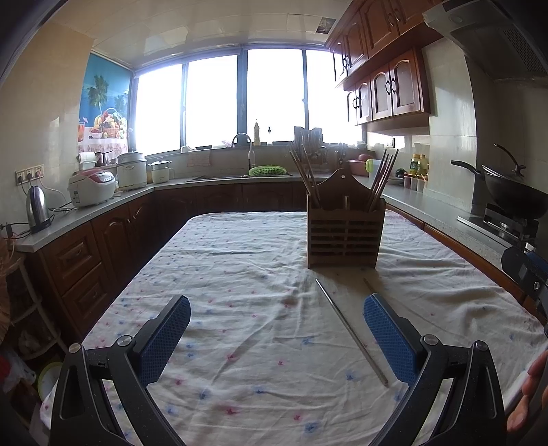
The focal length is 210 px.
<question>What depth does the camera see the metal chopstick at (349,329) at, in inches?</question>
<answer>9.6 in.</answer>
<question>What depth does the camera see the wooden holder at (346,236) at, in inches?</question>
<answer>14.7 in.</answer>
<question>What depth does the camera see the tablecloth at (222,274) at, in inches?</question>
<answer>14.9 in.</answer>
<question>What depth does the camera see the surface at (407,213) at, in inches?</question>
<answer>27.3 in.</answer>
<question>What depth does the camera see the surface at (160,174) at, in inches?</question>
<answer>61.0 in.</answer>
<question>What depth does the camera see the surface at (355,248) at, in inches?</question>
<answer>15.0 in.</answer>
